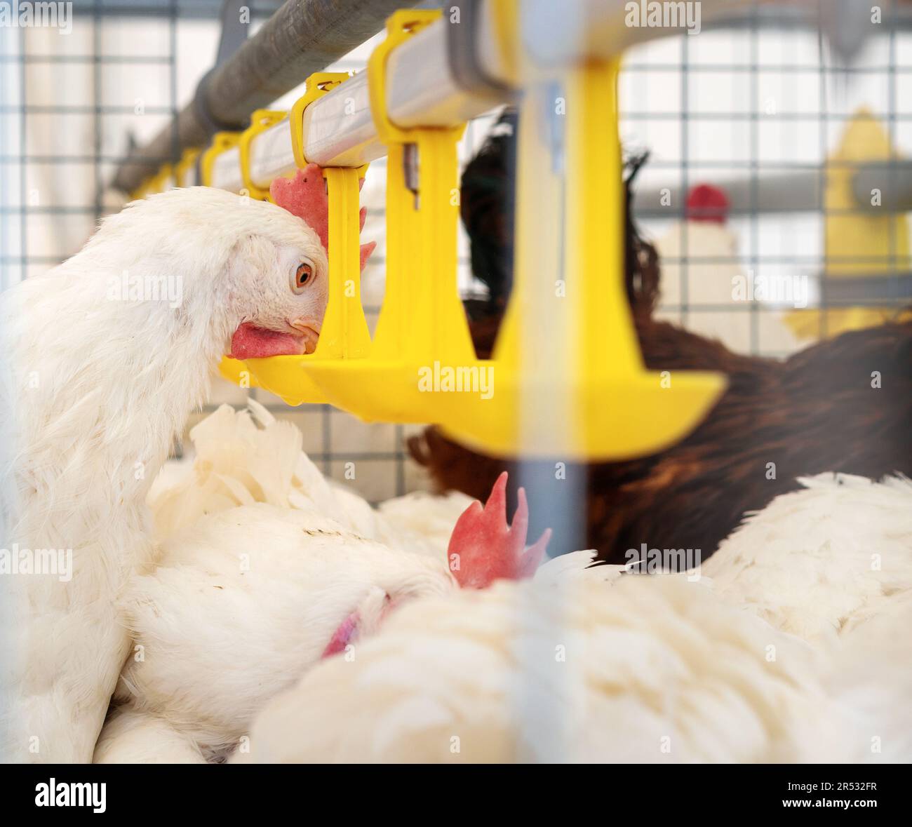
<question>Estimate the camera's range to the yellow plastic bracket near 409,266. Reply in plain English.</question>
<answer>Roughly 53.3 centimeters from the viewpoint.</answer>
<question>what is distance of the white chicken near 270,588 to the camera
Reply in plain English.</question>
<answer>Depth: 61.7 centimeters.</answer>
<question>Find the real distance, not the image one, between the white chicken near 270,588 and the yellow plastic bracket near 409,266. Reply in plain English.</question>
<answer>Approximately 17.3 centimeters.</answer>
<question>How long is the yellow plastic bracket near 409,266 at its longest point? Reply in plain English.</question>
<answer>15.7 centimeters end to end.</answer>
